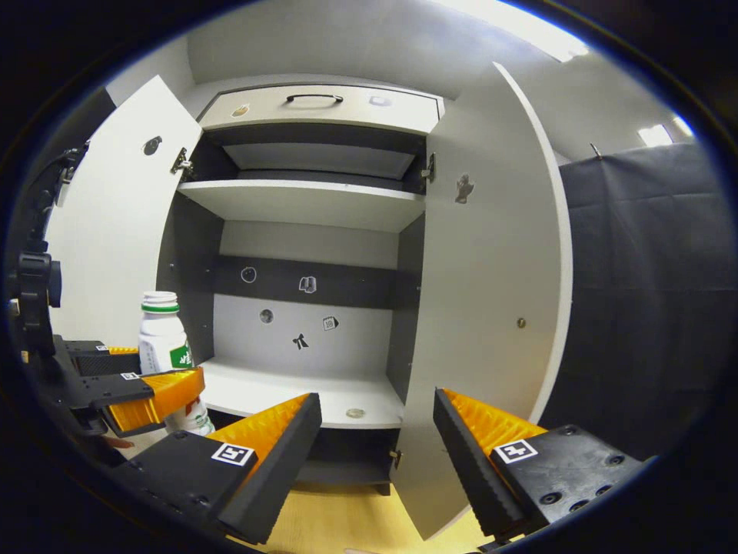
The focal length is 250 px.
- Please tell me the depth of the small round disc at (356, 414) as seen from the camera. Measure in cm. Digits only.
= 38.5
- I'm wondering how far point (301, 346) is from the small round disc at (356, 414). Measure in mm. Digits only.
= 256
